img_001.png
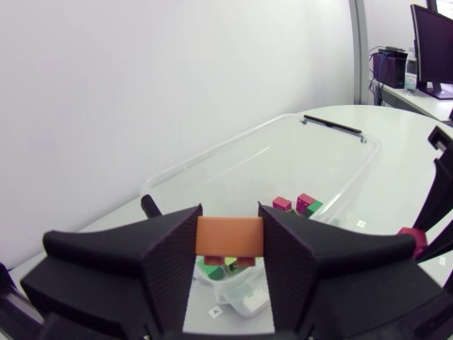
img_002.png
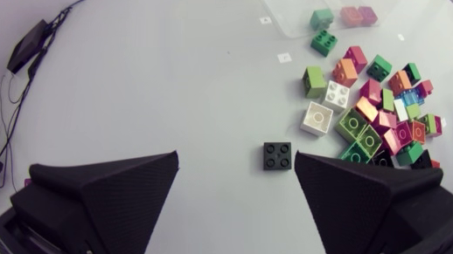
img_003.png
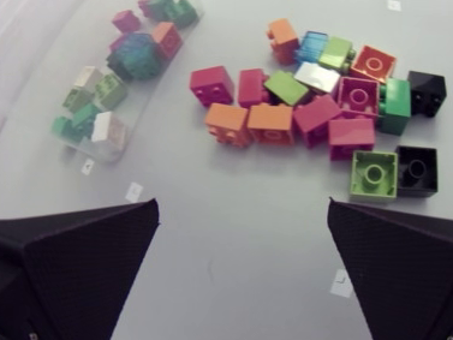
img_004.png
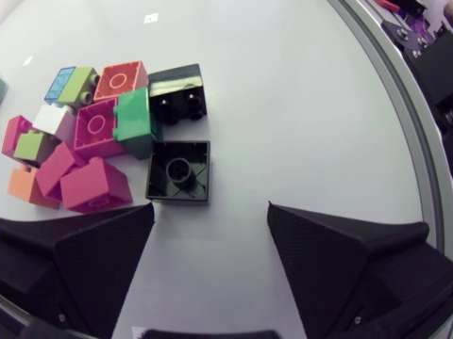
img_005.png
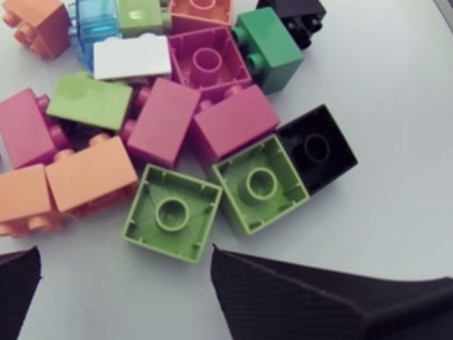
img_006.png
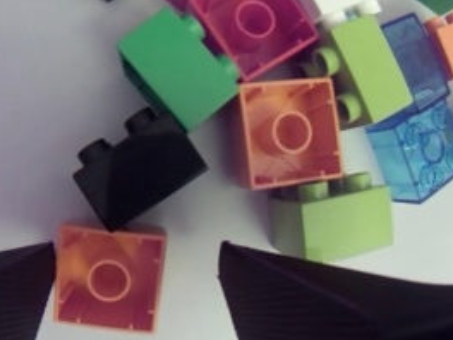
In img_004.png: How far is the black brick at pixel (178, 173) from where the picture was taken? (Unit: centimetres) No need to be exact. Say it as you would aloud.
twelve centimetres
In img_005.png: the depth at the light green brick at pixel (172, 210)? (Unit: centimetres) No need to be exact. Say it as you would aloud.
thirteen centimetres
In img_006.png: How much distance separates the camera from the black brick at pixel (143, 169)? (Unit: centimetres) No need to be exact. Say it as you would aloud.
ten centimetres
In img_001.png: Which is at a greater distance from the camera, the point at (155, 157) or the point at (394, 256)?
the point at (155, 157)
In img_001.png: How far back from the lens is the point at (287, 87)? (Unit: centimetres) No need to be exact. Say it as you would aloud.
eighty centimetres
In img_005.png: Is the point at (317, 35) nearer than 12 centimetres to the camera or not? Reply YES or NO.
NO
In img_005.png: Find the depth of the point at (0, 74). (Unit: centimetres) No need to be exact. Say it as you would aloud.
fourteen centimetres
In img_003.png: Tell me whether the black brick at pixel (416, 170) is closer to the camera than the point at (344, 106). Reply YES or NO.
YES
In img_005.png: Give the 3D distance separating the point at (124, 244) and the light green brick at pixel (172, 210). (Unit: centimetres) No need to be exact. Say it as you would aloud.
three centimetres
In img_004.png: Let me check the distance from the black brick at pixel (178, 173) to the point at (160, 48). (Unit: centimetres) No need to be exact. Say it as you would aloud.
twelve centimetres
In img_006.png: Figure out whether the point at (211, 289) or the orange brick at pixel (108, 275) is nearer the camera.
the orange brick at pixel (108, 275)
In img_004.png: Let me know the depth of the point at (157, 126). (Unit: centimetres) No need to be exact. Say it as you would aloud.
twelve centimetres
